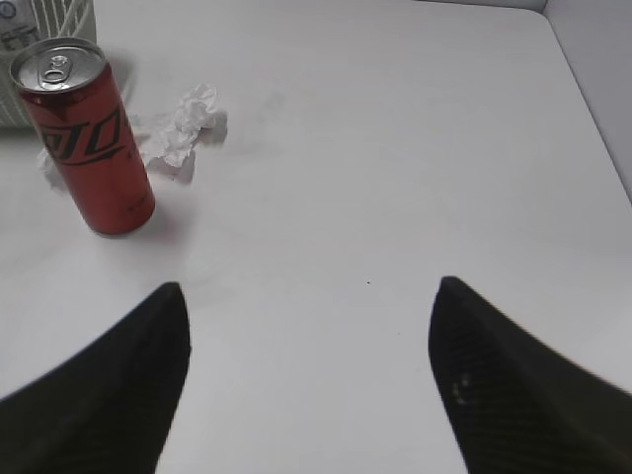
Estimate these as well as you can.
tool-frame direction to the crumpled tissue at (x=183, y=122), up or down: Down.
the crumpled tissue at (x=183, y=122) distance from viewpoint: 44.5 centimetres.
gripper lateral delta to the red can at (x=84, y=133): 13.8 centimetres left.
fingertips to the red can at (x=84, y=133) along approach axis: 20.1 centimetres.
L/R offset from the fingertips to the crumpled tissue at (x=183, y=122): 11.3 centimetres left.
